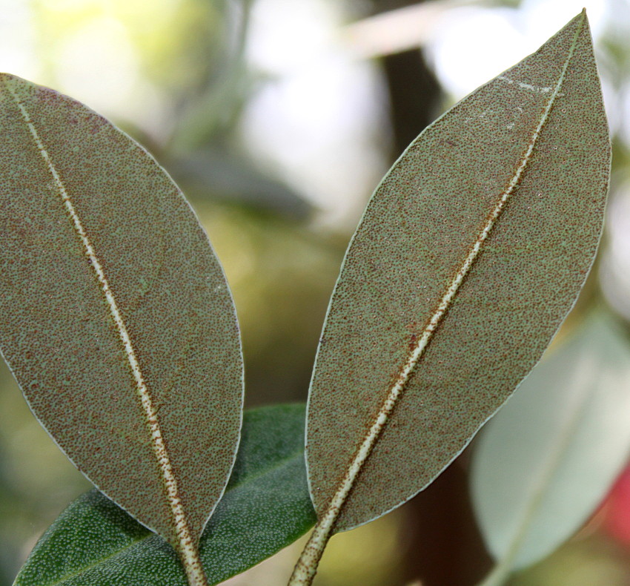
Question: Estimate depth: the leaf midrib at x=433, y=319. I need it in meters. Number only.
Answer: 0.099

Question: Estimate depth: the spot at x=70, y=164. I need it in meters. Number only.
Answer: 0.097

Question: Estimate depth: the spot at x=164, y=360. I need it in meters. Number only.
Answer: 0.100

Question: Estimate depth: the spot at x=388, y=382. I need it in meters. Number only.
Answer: 0.100

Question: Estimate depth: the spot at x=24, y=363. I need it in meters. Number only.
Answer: 0.097

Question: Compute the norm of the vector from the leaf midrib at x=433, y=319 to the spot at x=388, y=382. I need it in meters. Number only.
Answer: 0.009

